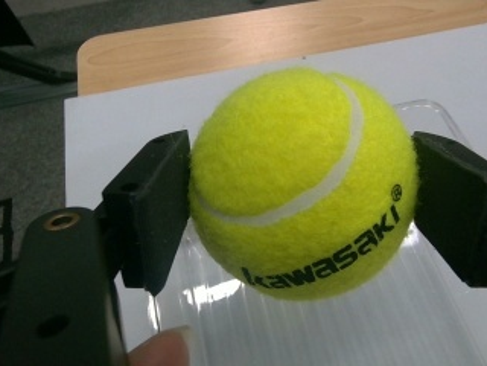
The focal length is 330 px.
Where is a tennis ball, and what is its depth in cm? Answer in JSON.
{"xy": [303, 183], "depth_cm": 6.4}
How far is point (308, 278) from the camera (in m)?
0.071
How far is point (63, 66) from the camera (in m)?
1.203
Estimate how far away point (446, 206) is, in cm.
8.3
